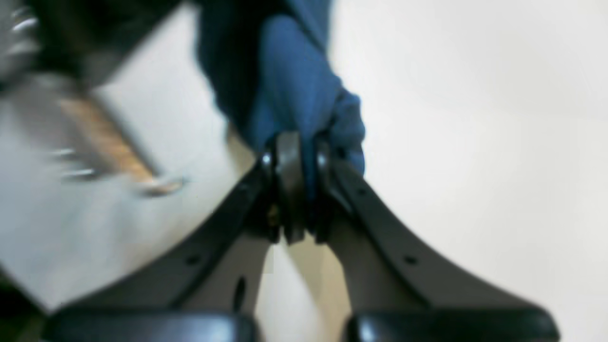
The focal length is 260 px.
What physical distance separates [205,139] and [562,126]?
31.4 cm

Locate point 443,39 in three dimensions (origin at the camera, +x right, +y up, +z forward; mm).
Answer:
(131, 124, 244)

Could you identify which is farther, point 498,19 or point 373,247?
point 498,19

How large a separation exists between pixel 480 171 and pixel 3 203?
382 mm

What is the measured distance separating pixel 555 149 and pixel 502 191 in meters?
0.066

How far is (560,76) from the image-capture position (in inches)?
9.50

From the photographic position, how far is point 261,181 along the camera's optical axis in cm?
9.2

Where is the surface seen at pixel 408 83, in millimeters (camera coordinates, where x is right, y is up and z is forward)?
(93, 79, 234)

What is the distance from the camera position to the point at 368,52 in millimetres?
237

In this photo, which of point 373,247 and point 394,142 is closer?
point 373,247

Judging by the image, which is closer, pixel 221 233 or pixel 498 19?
pixel 221 233

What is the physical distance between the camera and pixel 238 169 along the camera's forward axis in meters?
0.210

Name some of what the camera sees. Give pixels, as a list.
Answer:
- t-shirt (295, 86)

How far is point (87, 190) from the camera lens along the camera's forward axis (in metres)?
0.200

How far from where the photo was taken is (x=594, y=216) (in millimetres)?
217

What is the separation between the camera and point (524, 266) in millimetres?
207

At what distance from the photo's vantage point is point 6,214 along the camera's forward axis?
193 mm

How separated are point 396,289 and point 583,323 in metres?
0.268
